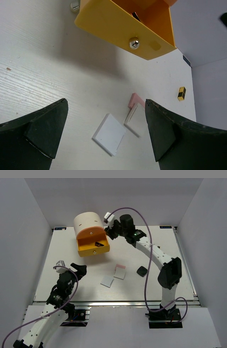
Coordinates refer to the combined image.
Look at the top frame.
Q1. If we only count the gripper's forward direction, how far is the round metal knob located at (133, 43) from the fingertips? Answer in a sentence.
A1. The approach-axis offset between the TCP and the round metal knob located at (133, 43) is 15.5 centimeters.

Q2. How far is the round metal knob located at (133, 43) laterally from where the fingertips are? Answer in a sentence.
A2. Lining my fingers up with the round metal knob located at (133, 43) takes a sideways move of 4.9 centimeters right.

